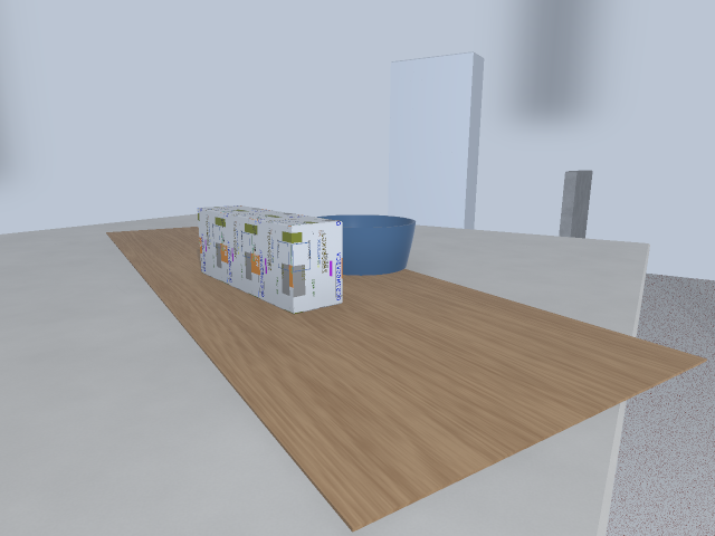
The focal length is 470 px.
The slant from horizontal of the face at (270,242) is 90°.
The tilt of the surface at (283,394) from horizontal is 0°.
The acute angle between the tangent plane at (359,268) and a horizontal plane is 78°.
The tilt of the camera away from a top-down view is 78°.
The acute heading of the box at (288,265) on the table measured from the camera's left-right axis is 50°.
